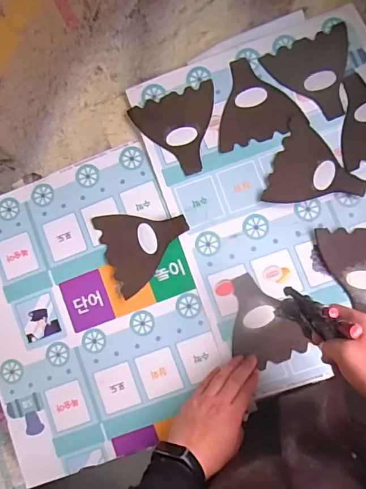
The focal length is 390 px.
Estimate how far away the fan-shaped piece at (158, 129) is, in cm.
61.7
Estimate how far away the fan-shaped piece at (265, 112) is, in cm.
61.0
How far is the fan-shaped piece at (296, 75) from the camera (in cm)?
60.3
